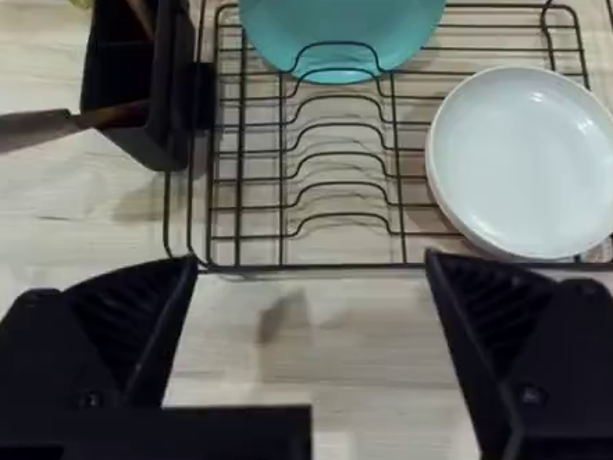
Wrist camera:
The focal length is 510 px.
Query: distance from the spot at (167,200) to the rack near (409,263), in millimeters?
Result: 226
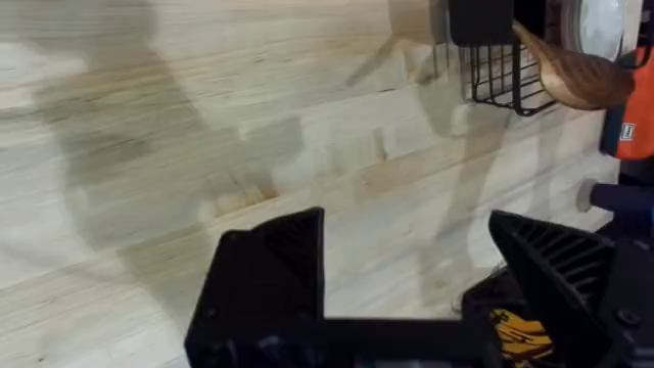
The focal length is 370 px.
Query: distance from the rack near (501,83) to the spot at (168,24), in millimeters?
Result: 501
